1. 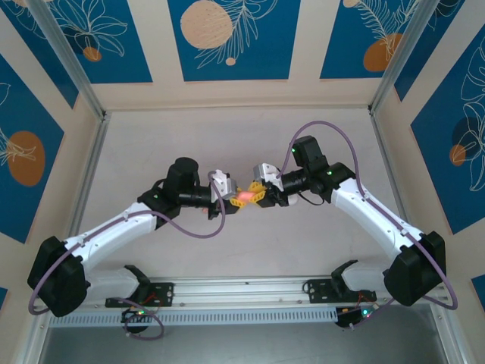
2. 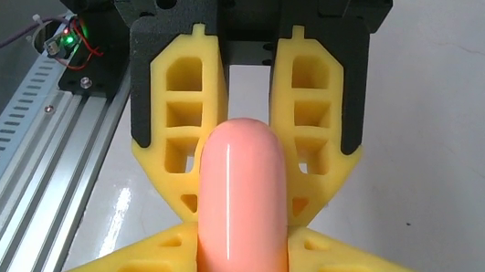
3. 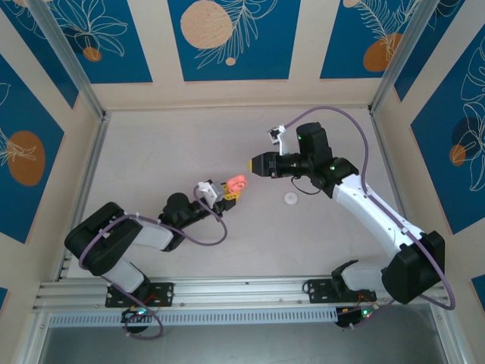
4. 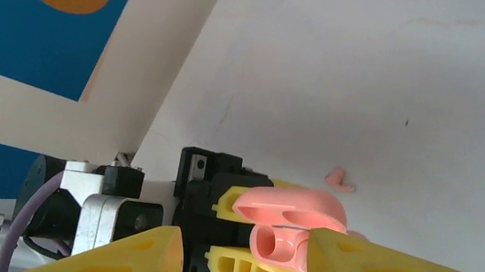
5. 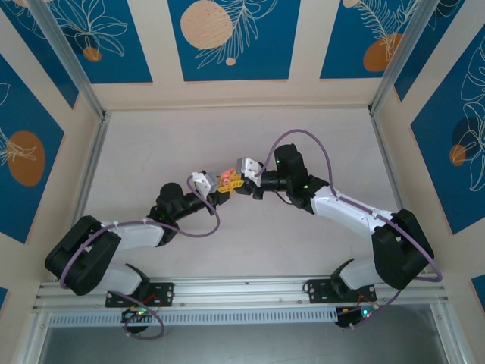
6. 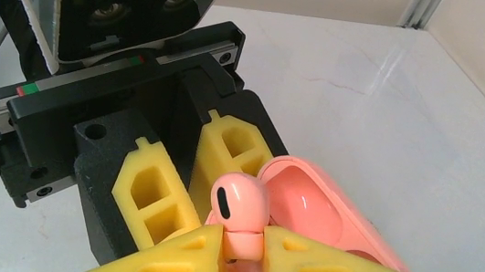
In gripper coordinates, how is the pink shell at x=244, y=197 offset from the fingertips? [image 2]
Approximately 0.000 meters left, 0.021 meters up and 0.007 meters back.
